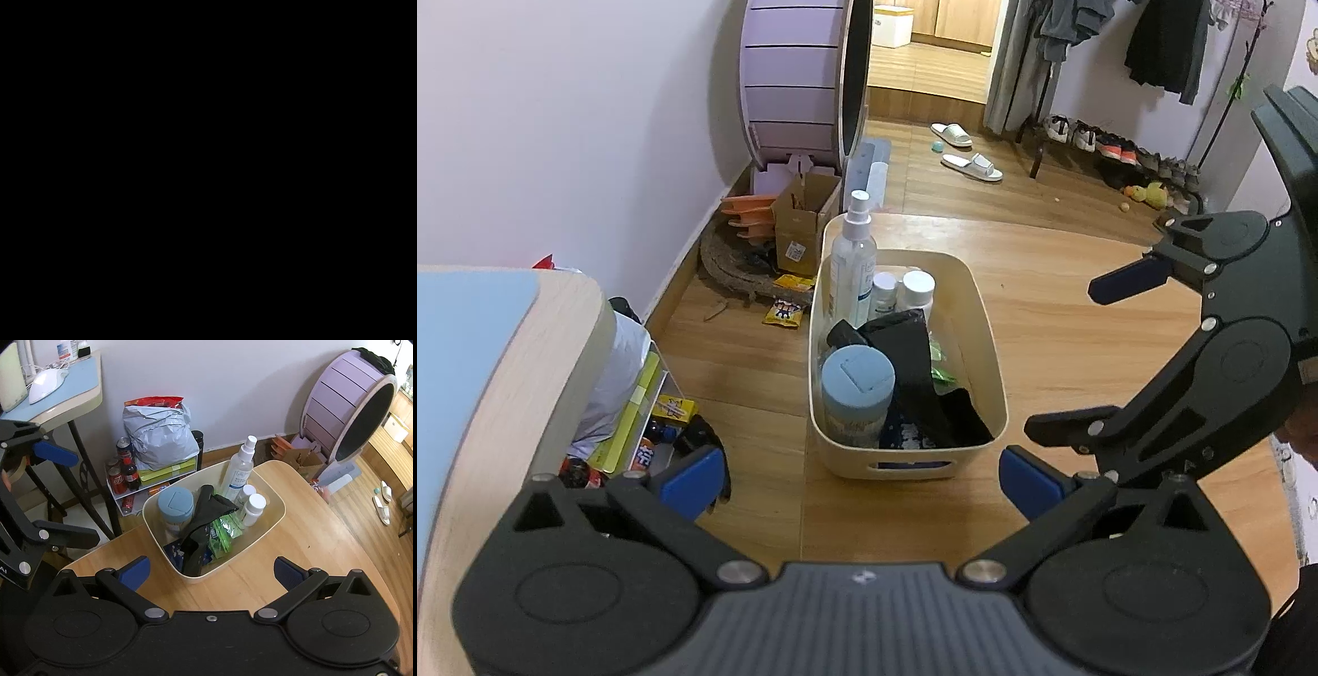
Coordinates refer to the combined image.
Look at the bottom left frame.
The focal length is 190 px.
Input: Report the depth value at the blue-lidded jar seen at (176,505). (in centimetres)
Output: 25.6 cm
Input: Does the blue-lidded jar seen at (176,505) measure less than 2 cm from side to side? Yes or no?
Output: no
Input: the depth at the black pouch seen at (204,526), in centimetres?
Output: 25.0 cm
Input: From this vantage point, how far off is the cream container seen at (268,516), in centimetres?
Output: 33.4 cm
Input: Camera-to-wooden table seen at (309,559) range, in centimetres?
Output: 32.4 cm
